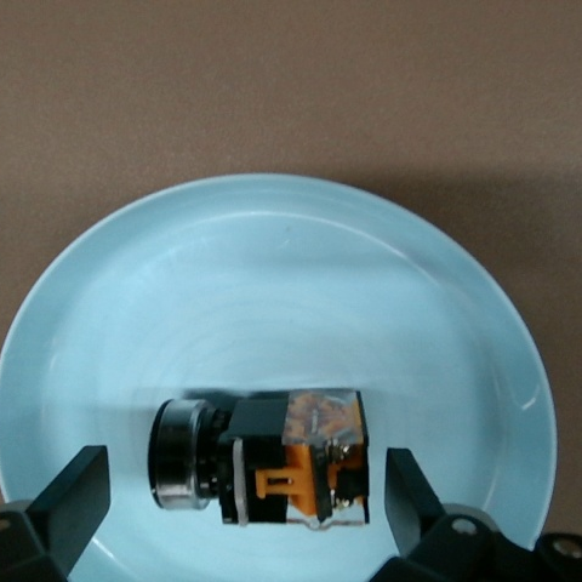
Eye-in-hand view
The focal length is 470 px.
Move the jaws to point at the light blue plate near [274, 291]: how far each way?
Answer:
Right 1.0 centimeters, up 6.4 centimeters
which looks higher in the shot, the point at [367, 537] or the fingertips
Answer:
The fingertips
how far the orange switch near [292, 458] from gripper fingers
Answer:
Approximately 3.4 centimeters
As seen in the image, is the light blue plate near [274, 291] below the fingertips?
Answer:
No
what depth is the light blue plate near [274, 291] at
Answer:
Approximately 15.8 centimeters
